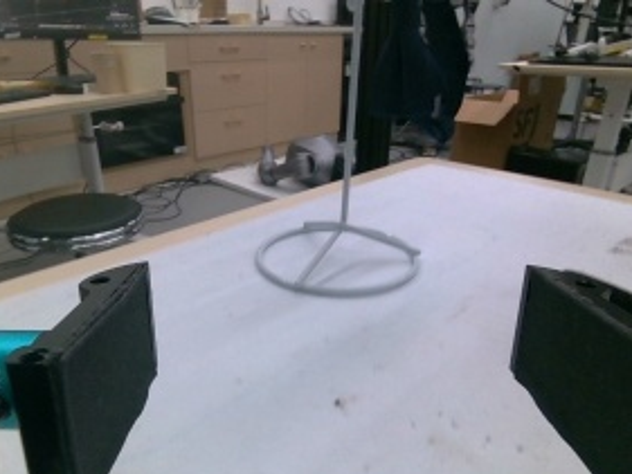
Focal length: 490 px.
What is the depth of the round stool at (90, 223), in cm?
109.4
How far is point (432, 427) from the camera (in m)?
0.24
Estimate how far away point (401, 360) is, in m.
0.29
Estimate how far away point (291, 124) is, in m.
3.41
